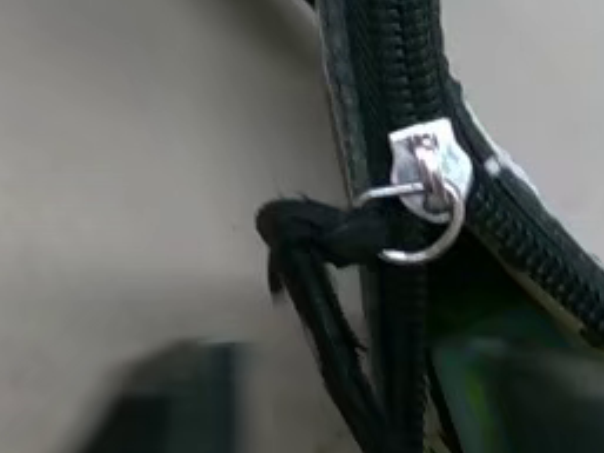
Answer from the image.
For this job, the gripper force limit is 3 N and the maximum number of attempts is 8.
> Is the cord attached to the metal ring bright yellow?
No, the cord is black.
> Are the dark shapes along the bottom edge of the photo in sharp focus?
No, they are blurred.
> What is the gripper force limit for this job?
The limit is 3 N.
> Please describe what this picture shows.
The picture shows a close-up of a partly open black zipper with a silver metal slider, a metal ring and a black cord pull, against a plain pale surface.
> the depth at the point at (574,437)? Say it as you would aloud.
eight centimetres
